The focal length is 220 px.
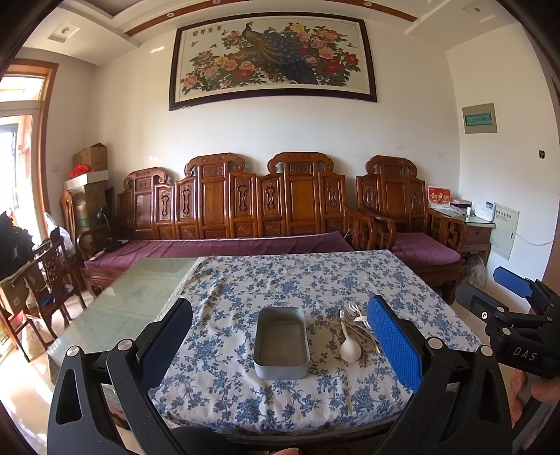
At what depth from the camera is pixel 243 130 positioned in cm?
158.2

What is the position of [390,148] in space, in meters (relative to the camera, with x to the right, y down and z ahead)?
(0.974, -0.783, 1.592)

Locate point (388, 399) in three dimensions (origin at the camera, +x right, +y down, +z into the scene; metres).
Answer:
(0.227, 0.337, 0.310)

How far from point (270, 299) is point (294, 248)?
0.72 meters

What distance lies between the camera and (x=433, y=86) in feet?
4.37

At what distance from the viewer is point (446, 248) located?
1219 millimetres

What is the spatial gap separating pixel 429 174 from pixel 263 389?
214.0 cm

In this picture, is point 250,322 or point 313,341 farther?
point 250,322

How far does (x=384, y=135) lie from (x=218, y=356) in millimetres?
1933

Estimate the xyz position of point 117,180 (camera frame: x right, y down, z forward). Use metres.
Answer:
(-1.650, -0.584, 1.674)

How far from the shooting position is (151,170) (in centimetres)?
162.9

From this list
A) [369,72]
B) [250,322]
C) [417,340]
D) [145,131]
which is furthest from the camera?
[145,131]

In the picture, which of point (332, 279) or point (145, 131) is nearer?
point (332, 279)

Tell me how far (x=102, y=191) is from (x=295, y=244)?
1.90m

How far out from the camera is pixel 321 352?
475 mm

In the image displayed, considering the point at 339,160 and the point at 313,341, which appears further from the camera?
the point at 339,160

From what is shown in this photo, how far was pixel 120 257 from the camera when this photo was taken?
1.29 m

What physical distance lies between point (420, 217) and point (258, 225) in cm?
143.4

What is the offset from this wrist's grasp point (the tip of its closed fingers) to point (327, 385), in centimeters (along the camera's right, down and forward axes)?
(10.3, 28.4, 24.7)

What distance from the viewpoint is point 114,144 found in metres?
1.55

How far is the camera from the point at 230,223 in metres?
1.68

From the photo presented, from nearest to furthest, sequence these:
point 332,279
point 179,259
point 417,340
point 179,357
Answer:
point 417,340 < point 179,357 < point 332,279 < point 179,259

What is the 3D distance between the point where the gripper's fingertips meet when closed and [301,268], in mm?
792

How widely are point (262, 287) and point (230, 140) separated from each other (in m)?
1.33

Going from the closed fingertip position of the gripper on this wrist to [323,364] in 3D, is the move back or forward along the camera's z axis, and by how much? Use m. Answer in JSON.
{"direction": "forward", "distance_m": 0.307}

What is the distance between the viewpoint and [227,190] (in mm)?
1656

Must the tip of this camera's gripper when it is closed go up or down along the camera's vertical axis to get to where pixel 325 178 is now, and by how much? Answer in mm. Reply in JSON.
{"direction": "up", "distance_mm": 506}
